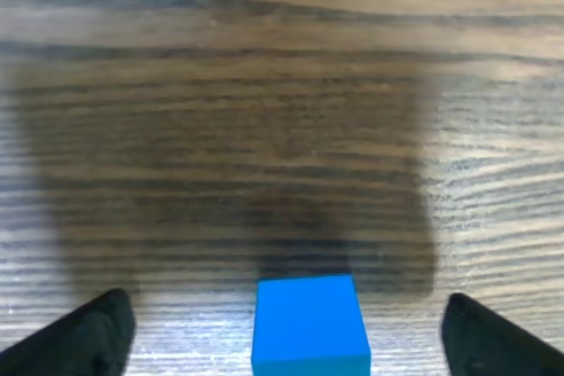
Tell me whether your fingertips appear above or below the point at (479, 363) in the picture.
above
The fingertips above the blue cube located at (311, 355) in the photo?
yes
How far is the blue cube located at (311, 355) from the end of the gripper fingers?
approx. 0.8 in
